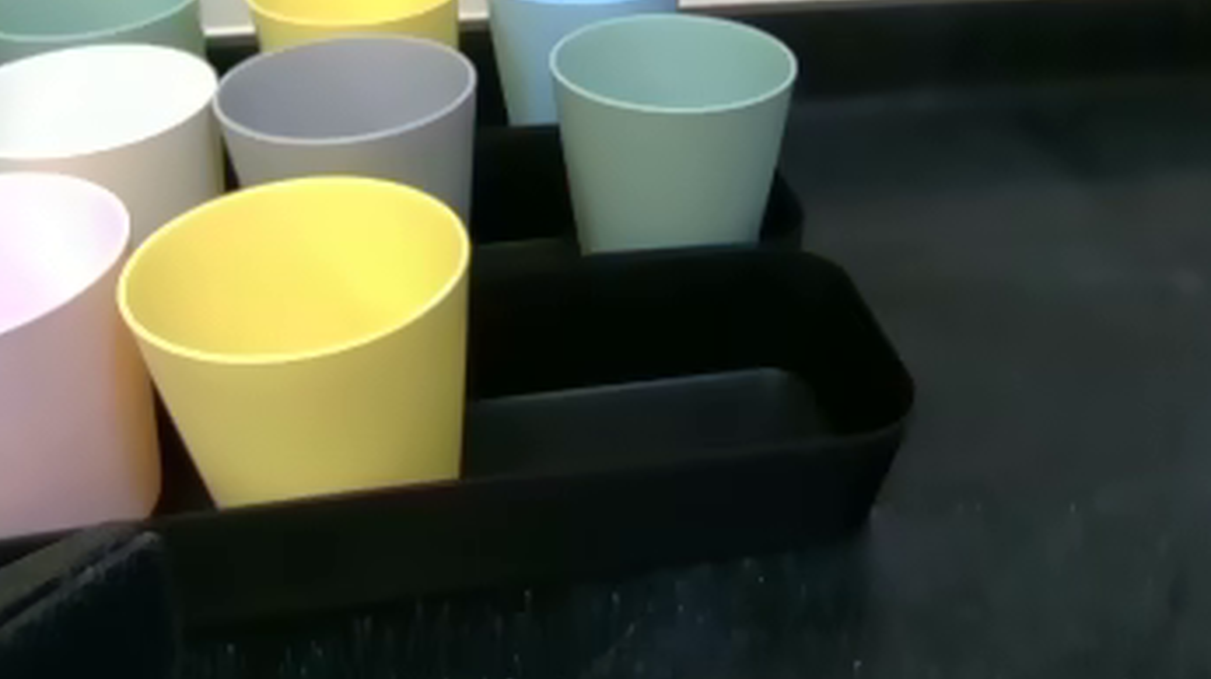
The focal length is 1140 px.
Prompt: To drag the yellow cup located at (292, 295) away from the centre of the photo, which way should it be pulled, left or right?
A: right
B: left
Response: B

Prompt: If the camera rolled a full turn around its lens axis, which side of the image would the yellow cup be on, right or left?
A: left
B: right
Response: A

